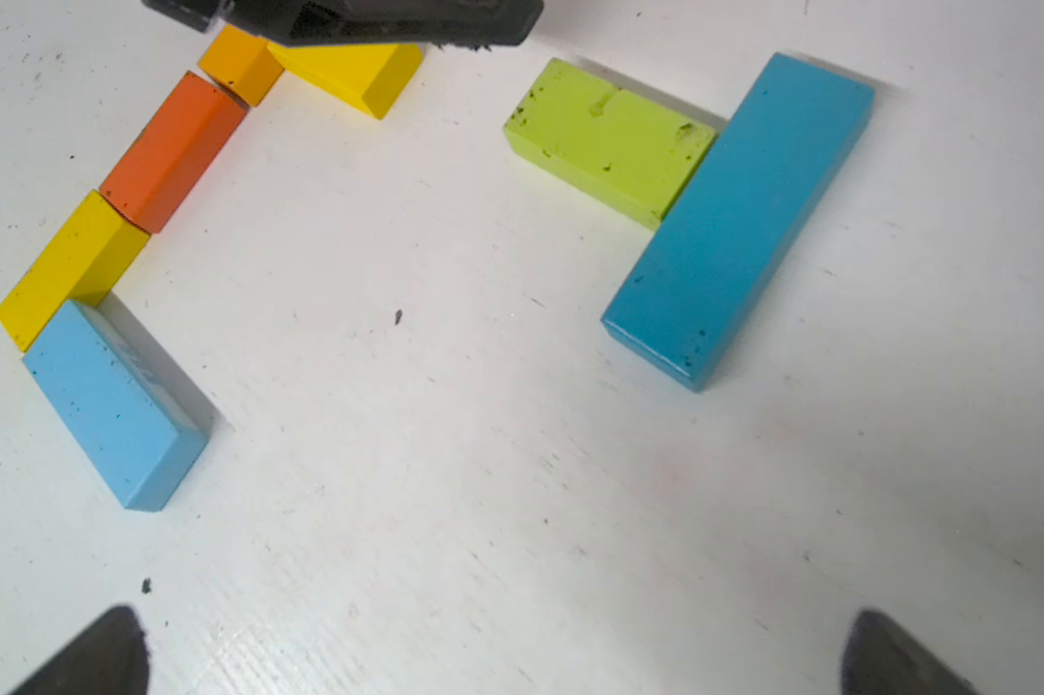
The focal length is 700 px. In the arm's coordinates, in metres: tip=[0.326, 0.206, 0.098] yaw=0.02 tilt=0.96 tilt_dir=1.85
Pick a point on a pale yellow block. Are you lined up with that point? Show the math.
Pale yellow block: pixel (82, 262)
Where the gripper would land if lowered vertically: (608, 635)
Gap right in the picture ≈ -0.198 m
Gap up in the picture ≈ 0.119 m
Picture right, in the arm's axes = (cos(yaw), sin(yaw)) = (cos(0.02), sin(0.02)) = (1.000, 0.020)
Picture up, in the arm's axes = (-sin(yaw), cos(yaw)) = (-0.020, 1.000)
Move = gap right × picture right + gap up × picture up = -0.198 × (1.000, 0.020) + 0.119 × (-0.020, 1.000) = (-0.200, 0.115) m
New position = tip + move = (0.326, 0.206) + (-0.200, 0.115) = (0.126, 0.321) m
Distance to move = √((-0.200)² + 0.115²) = 0.231 m
Lined up (within 0.02 m)? 0.231 ≥ 0.02, so no
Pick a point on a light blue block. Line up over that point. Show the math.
Light blue block: pixel (731, 227)
Where the gripper would land if lowered vertically: (608, 635)
Gap right in the picture ≈ 0.043 m
Gap up in the picture ≈ 0.092 m
Picture right, in the arm's axes = (cos(yaw), sin(yaw)) = (cos(0.02), sin(0.02)) = (1.000, 0.020)
Picture up, in the arm's axes = (-sin(yaw), cos(yaw)) = (-0.020, 1.000)
Move = gap right × picture right + gap up × picture up = 0.043 × (1.000, 0.020) + 0.092 × (-0.020, 1.000) = (0.041, 0.093) m
New position = tip + move = (0.326, 0.206) + (0.041, 0.093) = (0.367, 0.299) m
Distance to move = √(0.041² + 0.093²) = 0.102 m
Lined up before the move (within 0.02 m)? 0.102 ≥ 0.02, so no
